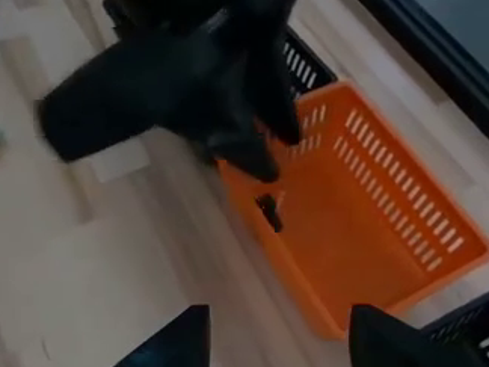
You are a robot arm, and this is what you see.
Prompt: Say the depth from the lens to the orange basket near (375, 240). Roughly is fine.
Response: around 14 inches

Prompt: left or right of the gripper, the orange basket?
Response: right

